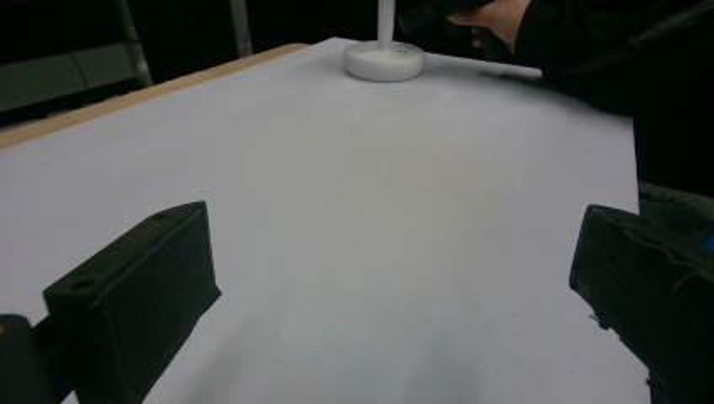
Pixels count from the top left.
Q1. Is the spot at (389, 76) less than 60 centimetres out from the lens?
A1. yep

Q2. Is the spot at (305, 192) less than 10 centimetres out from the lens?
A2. nope

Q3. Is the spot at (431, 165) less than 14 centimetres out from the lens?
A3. nope

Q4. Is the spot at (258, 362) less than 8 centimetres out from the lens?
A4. nope

